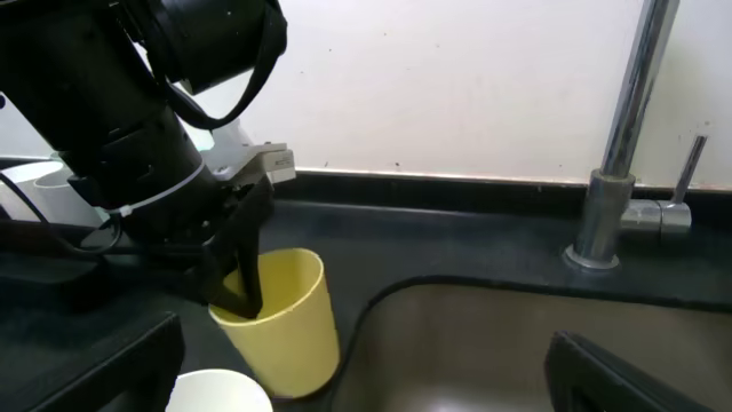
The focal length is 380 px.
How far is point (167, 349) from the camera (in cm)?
9.0
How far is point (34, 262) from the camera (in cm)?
44.7
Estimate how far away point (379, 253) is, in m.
0.422
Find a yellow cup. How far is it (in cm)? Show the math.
Pixel: (287, 326)
Opposite edges: (243, 357), (328, 293)
Apparent size = √((328 − 243)² + (357 − 293)²) = 106 px
Actual size ≈ 6.7 cm
Depth = focal length × actual size ÷ apparent size = 380 × 6.7 ÷ 106 = 24.0 cm
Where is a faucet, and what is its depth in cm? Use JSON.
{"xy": [623, 150], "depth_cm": 35.3}
